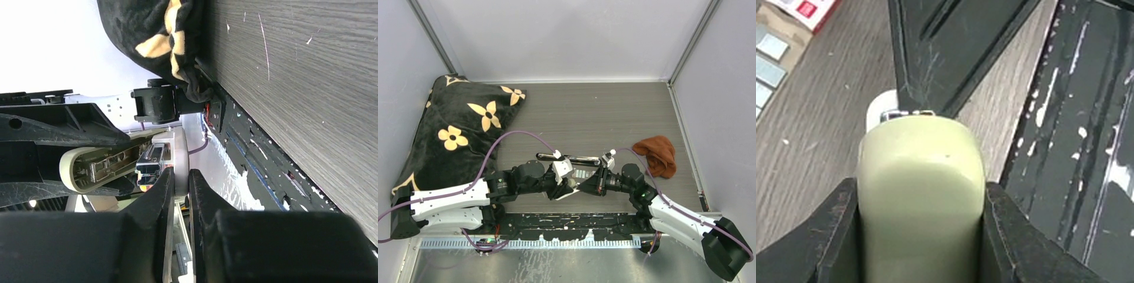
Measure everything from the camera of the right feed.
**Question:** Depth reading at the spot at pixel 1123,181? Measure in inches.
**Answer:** approx. 13.1 inches

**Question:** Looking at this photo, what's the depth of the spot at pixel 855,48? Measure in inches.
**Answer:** approx. 12.9 inches

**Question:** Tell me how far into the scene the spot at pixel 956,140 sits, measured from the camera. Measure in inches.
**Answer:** approx. 4.5 inches

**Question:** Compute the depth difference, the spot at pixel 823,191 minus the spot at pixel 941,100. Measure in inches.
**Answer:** approx. 5.2 inches

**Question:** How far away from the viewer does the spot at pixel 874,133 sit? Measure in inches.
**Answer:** approx. 4.6 inches

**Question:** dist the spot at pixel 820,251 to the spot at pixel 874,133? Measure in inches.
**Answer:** approx. 1.3 inches

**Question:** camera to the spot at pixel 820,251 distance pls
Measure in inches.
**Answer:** approx. 3.6 inches

